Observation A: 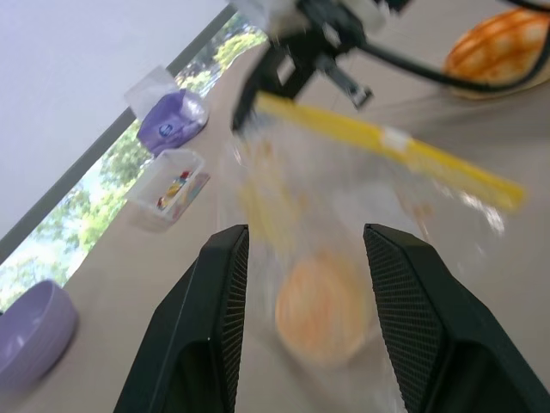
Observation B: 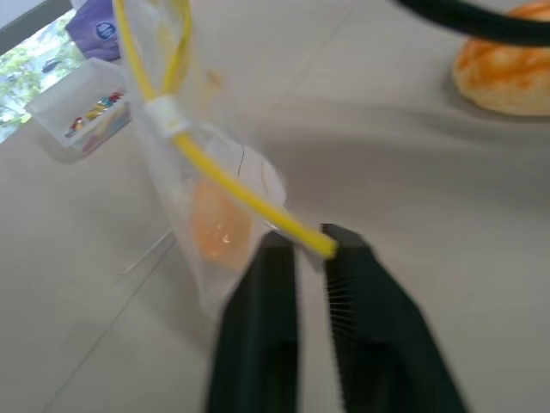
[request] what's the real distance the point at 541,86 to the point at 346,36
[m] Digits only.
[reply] 0.207
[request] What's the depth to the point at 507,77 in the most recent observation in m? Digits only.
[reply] 0.184
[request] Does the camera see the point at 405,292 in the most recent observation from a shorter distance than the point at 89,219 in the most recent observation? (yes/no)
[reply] Yes.
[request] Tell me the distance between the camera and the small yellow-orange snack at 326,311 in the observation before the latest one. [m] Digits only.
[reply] 0.238
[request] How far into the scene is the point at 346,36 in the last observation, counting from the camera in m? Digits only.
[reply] 0.337
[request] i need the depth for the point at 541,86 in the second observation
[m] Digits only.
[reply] 0.173
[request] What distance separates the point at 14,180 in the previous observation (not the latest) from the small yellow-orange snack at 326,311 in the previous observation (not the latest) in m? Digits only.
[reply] 0.690
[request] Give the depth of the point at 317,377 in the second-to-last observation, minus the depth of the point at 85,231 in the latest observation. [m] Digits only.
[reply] -0.076
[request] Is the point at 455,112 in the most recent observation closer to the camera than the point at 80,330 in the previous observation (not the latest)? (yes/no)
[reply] Yes.
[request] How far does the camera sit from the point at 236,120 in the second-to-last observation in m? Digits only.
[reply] 0.257
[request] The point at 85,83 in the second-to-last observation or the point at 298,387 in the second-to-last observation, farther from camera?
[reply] point at 85,83 in the second-to-last observation
